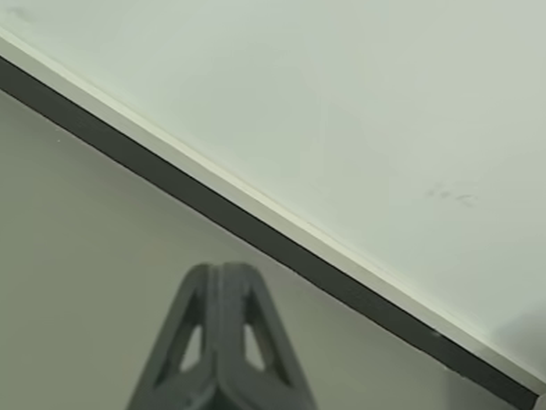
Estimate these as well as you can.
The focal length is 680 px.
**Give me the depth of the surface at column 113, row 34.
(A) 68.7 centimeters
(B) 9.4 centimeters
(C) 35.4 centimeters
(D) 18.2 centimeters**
A

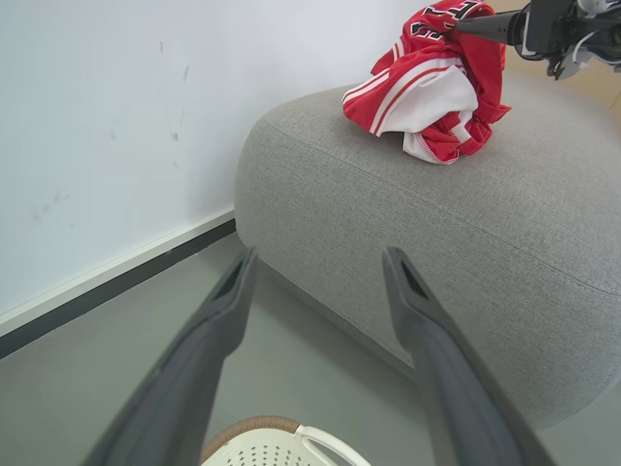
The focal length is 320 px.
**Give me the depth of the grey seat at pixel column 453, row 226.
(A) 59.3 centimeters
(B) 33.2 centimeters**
B

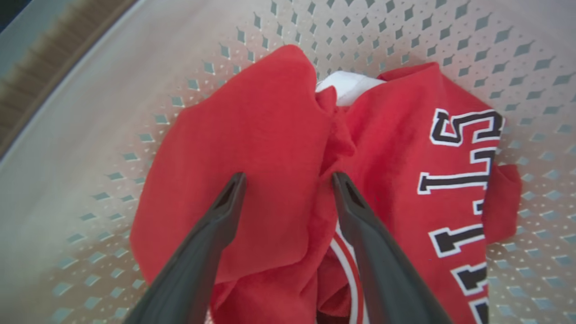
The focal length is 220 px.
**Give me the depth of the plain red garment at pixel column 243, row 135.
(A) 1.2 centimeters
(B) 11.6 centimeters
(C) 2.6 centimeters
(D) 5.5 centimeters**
B

